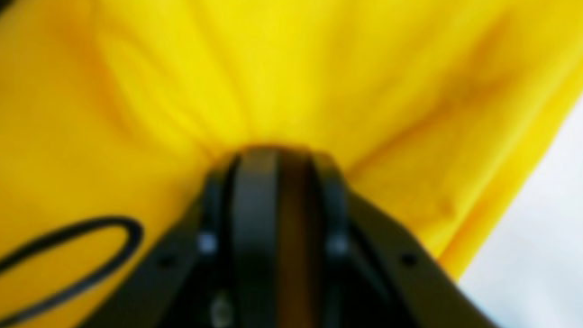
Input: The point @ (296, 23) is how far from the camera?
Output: 126 mm
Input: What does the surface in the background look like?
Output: It is a pale, whitish surface, seen only at the right side.
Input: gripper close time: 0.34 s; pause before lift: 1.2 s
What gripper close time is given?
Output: The gripper close time is 0.34 s.
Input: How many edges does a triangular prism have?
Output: A triangular prism has nine edges.
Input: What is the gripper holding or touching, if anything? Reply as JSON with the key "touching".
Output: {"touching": "yellow fabric"}
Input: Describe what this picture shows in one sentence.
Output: A blurry close-up shows dark gripper fingers against bunched yellow fabric, with a thin black loop at the left and a pale surface at the right.
